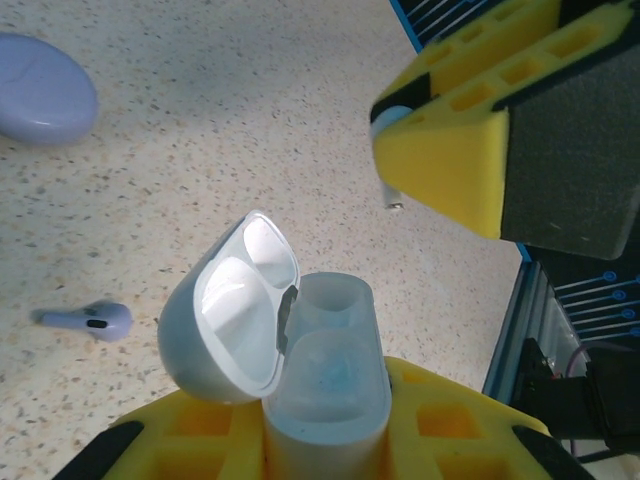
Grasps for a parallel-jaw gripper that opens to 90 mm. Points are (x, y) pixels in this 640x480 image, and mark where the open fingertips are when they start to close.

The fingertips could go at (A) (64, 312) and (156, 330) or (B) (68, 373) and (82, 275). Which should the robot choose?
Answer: B

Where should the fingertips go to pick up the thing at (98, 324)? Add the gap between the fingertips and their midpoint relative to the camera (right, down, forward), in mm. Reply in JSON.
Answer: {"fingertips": [[62, 268], [129, 376]], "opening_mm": 55, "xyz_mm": [-96, 36, 165]}

